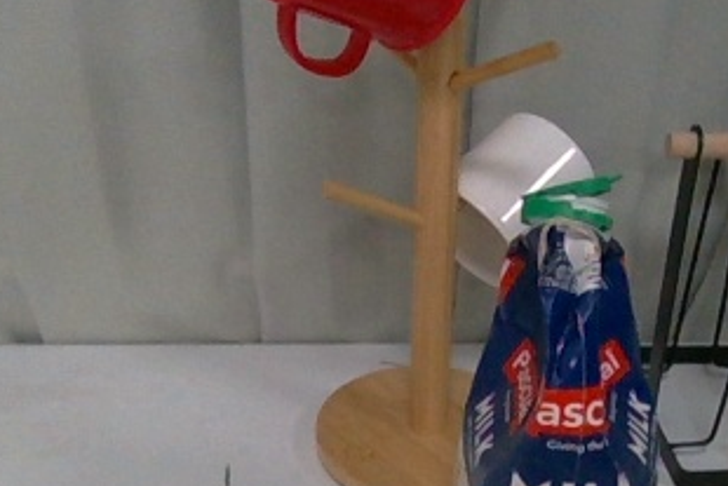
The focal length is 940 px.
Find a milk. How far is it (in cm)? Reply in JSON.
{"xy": [560, 473], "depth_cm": 30.0}
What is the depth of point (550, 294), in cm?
28.9
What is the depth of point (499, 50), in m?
0.499
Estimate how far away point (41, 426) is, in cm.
54.3
